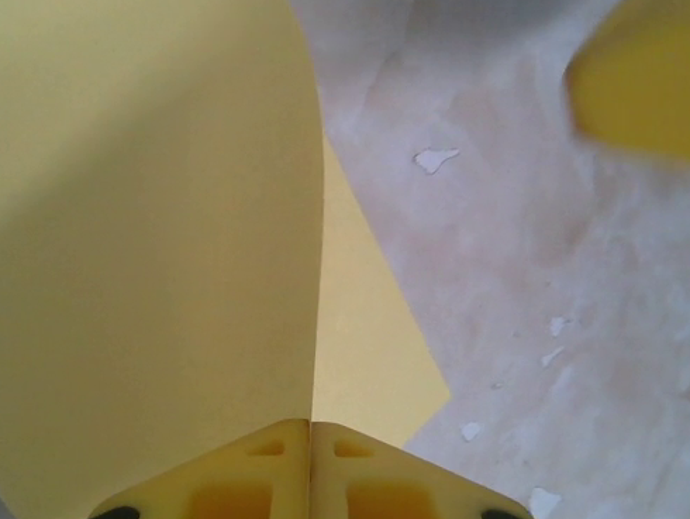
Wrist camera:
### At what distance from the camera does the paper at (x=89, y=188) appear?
about 10.8 centimeters

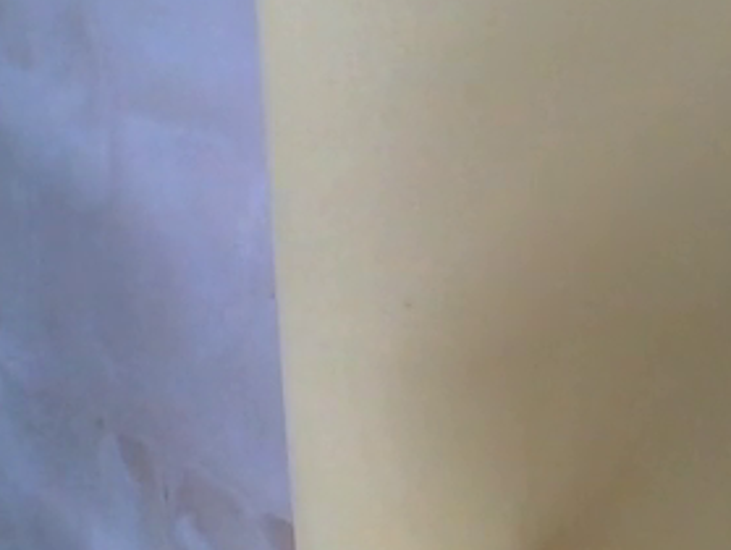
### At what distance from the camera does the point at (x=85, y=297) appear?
about 15.7 centimeters

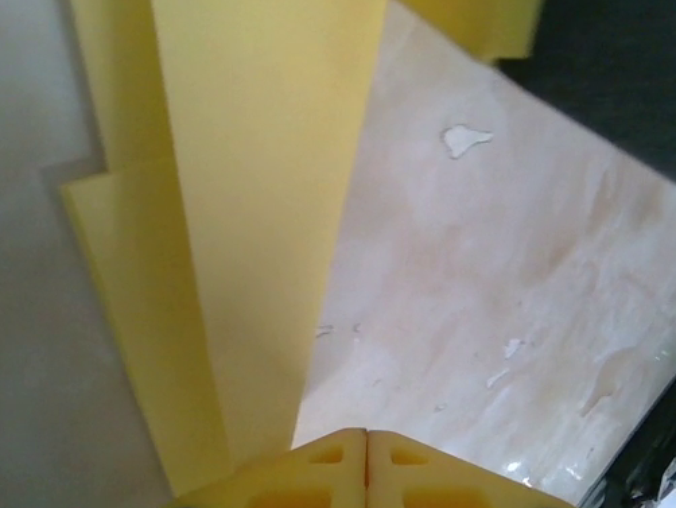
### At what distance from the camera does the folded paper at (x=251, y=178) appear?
about 7.8 centimeters

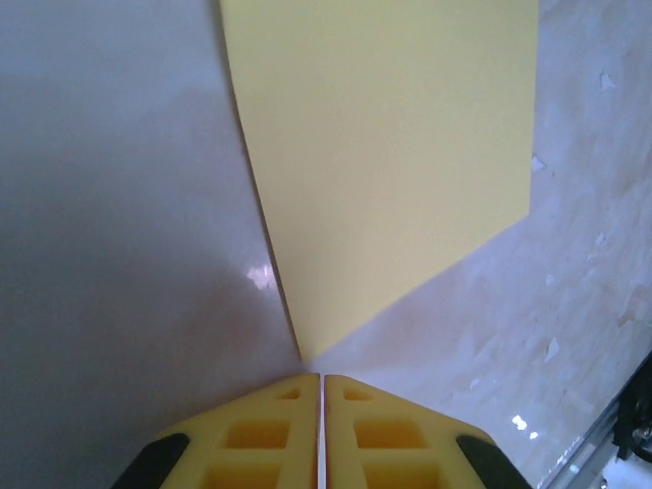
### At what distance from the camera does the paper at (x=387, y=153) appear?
about 9.3 centimeters

